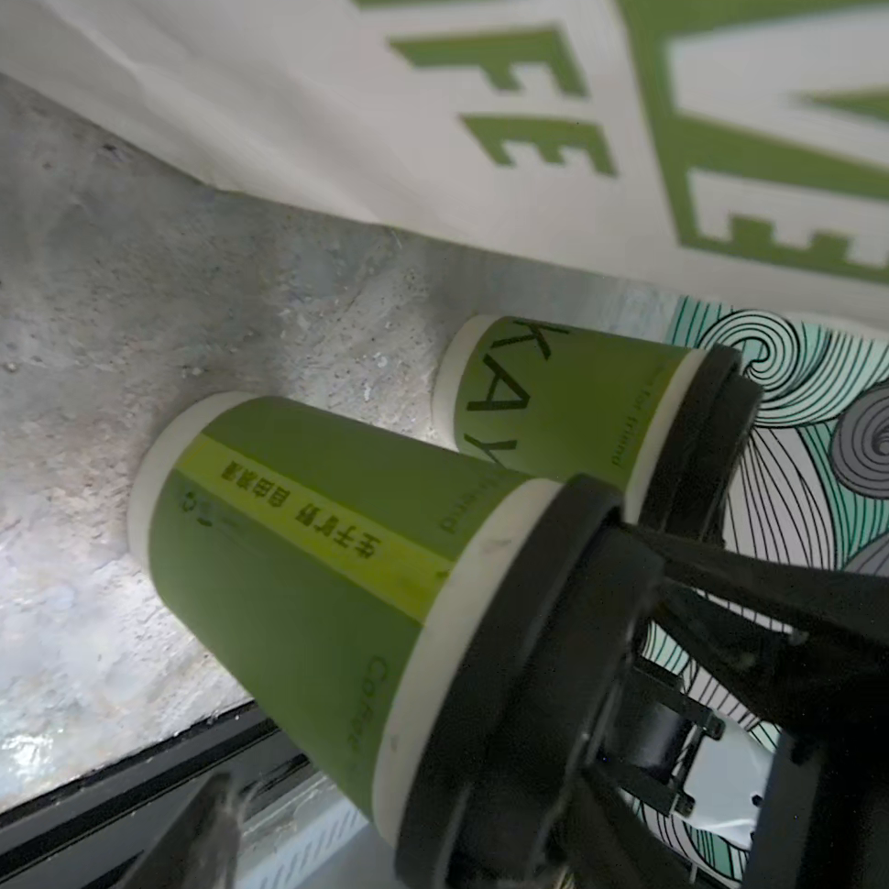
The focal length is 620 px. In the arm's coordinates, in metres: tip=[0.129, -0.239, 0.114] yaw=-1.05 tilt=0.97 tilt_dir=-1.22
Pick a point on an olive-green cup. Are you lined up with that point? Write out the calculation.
Olive-green cup: at (301, 571)
Where the gripper would land, going straight down: (39, 520)
Offset right in the image ≈ 0.020 m
Offset up in the image ≈ 0.003 m
Image right, in the arm's axes = (cos(yaw), sin(yaw)) = (cos(-1.05), sin(-1.05)) = (0.498, -0.867)
Image up, in the arm's axes = (-sin(yaw), cos(yaw)) = (0.867, 0.498)
Move = offset right · image right + offset up · image up = 0.020 · (0.498, -0.867) + 0.003 · (0.867, 0.498) = (0.013, -0.016) m
Target = tip + move = (0.129, -0.239) + (0.013, -0.016) = (0.142, -0.255) m
Distance to move = √(0.013² + (-0.016)²) = 0.021 m
Lined up (within 0.02 m)? 0.021 ≥ 0.02, so no
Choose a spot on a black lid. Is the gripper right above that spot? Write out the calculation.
Black lid: at (501, 674)
Where the gripper would land, going straight down: (39, 520)
Offset right in the image ≈ 0.022 m
Offset up in the image ≈ 0.006 m (measured parallel to the ground, though from here the point appears below the landing spot)
Image right, in the arm's axes = (cos(yaw), sin(yaw)) = (cos(-1.05), sin(-1.05)) = (0.498, -0.867)
Image up, in the arm's axes = (-sin(yaw), cos(yaw)) = (0.867, 0.498)
Move = offset right · image right + offset up · image up = 0.022 · (0.498, -0.867) + 0.006 · (0.867, 0.498) = (0.016, -0.016) m
Target = tip + move = (0.129, -0.239) + (0.016, -0.016) = (0.145, -0.255) m
Distance to move = √(0.016² + (-0.016)²) = 0.023 m
Lined up (within 0.02 m)? 0.023 ≥ 0.02, so no
